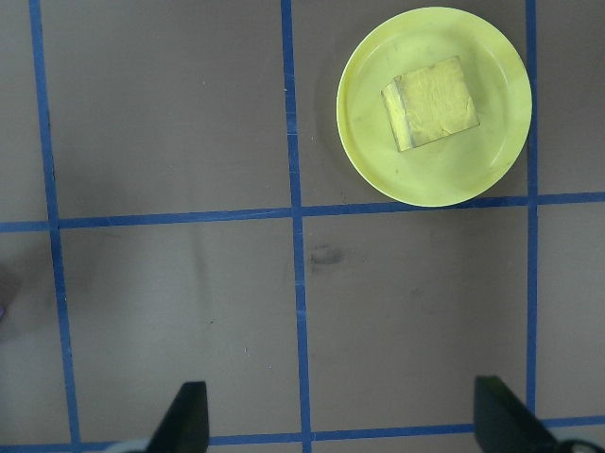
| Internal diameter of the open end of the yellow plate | 175mm |
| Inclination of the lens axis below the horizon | 84 degrees |
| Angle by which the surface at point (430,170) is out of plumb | 87 degrees |
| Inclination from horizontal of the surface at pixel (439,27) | 30 degrees |
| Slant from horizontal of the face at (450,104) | 3 degrees |
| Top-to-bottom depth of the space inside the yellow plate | 14mm |
